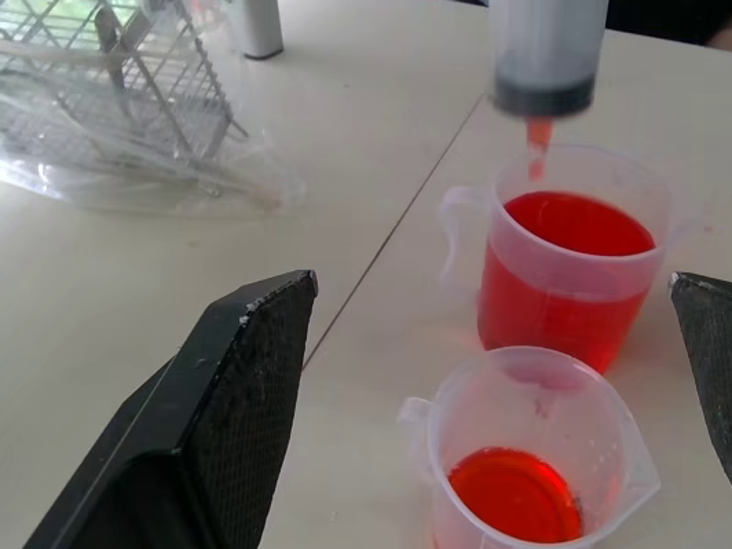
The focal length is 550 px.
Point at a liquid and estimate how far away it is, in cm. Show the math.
Position in the image: (509, 487)
Edge pixels: (459, 464), (582, 526)
Apparent size = sqrt((582 - 459)**2 + (526 - 464)**2) = 138 px
Physical size ~ 5.8 cm
Depth = focal length * physical size / apparent size = 550 * 5.8 / 138 = 23.1 cm
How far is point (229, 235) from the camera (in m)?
0.367
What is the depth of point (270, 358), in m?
0.077
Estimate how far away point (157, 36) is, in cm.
31.6
